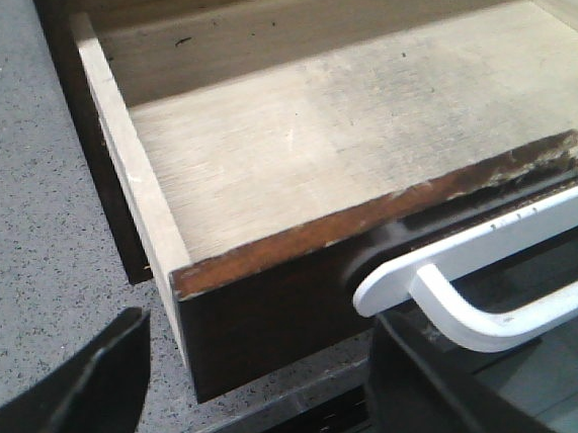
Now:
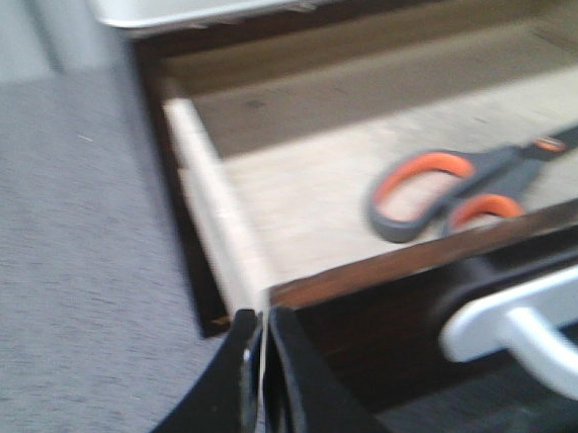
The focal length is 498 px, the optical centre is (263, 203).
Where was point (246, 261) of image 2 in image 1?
[157, 231]
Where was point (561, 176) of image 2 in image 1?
[485, 119]
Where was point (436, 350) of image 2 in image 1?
[350, 305]
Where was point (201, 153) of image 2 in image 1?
[112, 106]
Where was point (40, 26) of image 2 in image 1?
out of view
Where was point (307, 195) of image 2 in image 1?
[235, 143]
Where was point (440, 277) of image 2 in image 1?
[352, 246]
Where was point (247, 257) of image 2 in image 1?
[159, 226]
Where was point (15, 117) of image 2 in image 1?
out of view
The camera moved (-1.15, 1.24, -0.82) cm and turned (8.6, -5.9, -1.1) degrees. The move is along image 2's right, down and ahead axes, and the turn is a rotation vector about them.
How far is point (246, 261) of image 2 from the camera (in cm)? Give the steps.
In image 1: (157, 231)
Lens distortion: small
Without the rotation = (157, 231) rotated by (-8.6, 5.9, 1.1) degrees = (207, 305)
Shift in y = 305 − 261 = 44 px
Pixels from centre = 305 − 203 = 102 px
Depth = (focal length × move down − pixels from centre × move ahead) / shift = (498 × 1.24 − 102 × (-0.82)) / 44 = (617.52 − (-83.64)) / 44 = 701.16 / 44 = 15.9 cm
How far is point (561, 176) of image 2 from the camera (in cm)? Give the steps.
In image 1: (485, 119)
Lens distortion: small
Without the rotation = (485, 119) rotated by (-8.6, 5.9, 1.1) degrees = (547, 197)
Shift in y = 197 − 176 = 21 px
Pixels from centre = 197 − 203 = -6 px
Depth = (focal length × move down − pixels from centre × move ahead) / shift = (498 × 1.24 − (-6) × (-0.82)) / 21 = (617.52 − 4.92) / 21 = 612.6 / 21 = 29.2 cm
